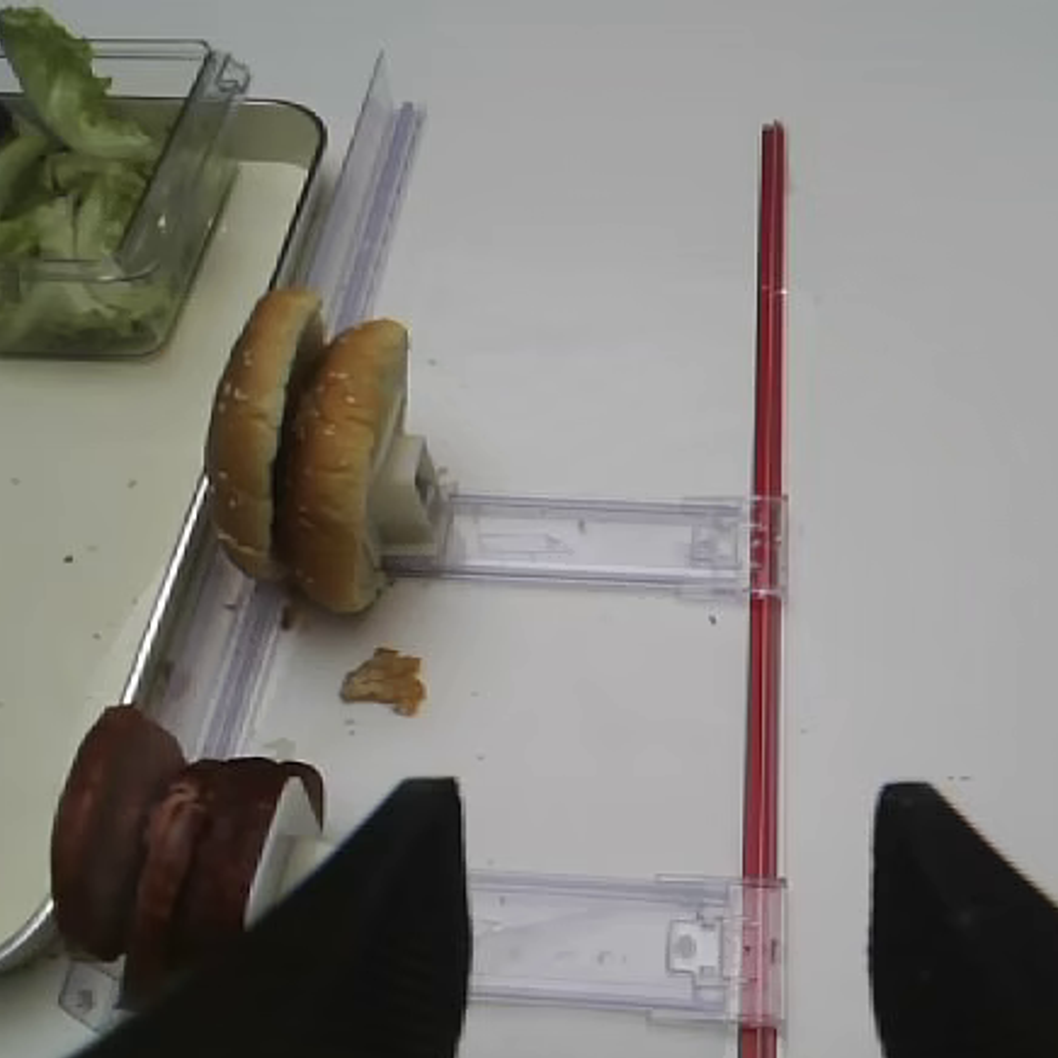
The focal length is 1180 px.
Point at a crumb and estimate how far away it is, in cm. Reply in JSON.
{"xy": [387, 678], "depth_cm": 37.2}
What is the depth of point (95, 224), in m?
0.454
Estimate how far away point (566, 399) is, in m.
0.439
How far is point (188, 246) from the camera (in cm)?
46.5
